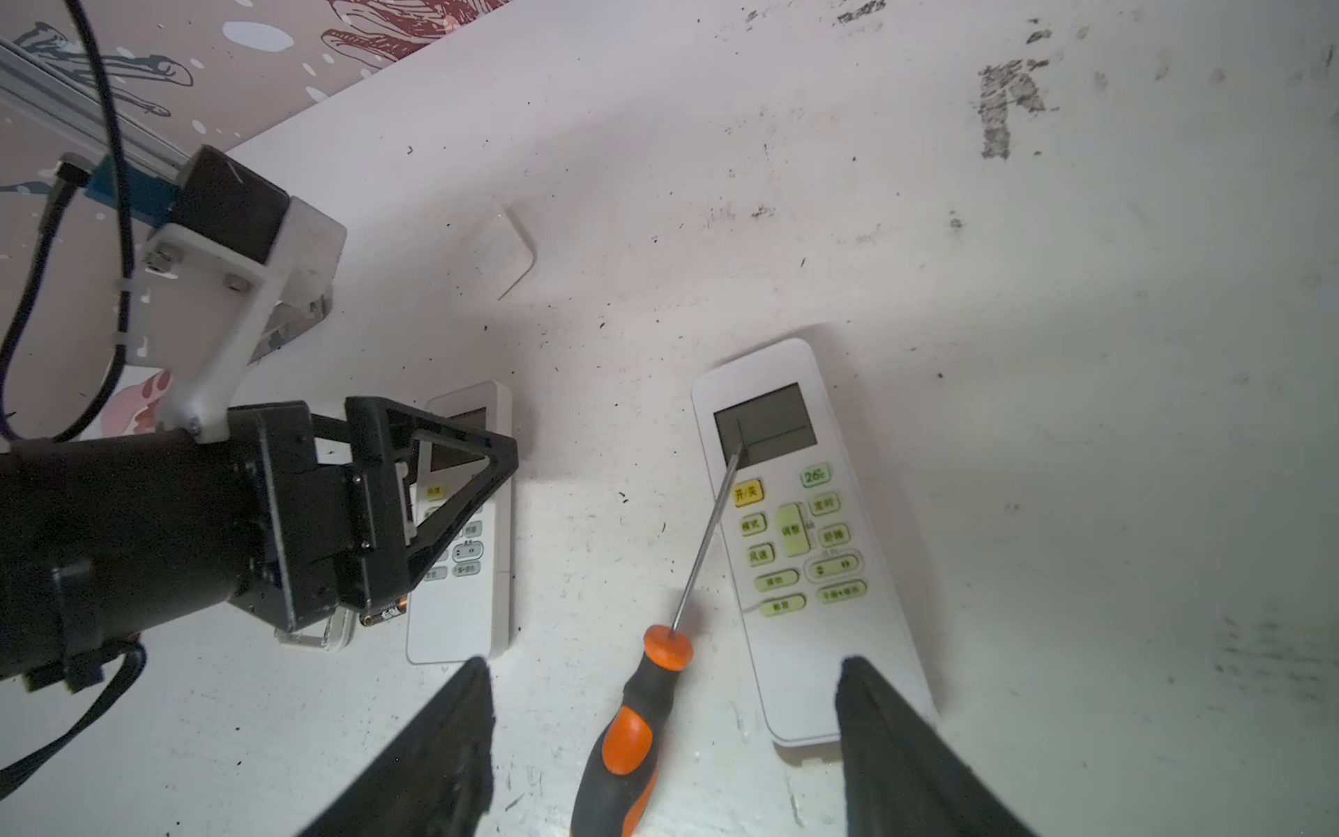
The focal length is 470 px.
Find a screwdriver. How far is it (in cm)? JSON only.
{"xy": [616, 789], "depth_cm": 16.5}
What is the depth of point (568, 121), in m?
0.310
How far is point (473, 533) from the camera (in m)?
0.229
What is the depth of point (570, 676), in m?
0.208
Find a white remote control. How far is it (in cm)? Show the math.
Position in the image: (820, 608)
Opposite edges: (731, 570), (870, 527)
Apparent size = sqrt((870 - 731)^2 + (570 - 527)^2) = 145 px
True size: about 5.1 cm
Distance from the camera = focal length * true size / apparent size = 470 * 5.1 / 145 = 16.5 cm
